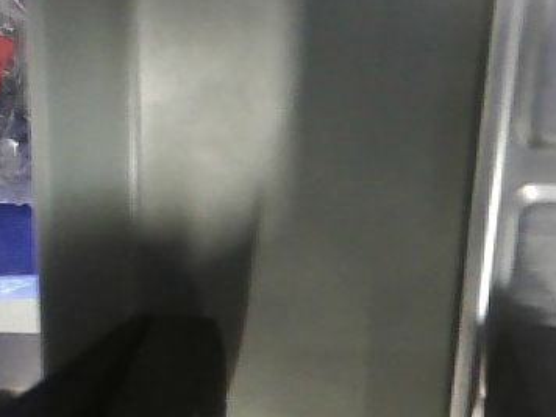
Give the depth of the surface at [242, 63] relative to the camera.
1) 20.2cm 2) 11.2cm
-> 2) 11.2cm
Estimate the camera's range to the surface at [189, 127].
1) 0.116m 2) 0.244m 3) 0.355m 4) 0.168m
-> 1) 0.116m
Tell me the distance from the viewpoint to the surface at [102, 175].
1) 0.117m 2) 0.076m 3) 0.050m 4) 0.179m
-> 1) 0.117m
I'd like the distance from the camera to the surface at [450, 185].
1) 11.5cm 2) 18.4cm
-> 1) 11.5cm
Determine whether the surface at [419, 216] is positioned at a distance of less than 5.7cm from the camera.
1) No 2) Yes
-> 1) No
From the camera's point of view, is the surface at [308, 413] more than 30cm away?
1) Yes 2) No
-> 2) No
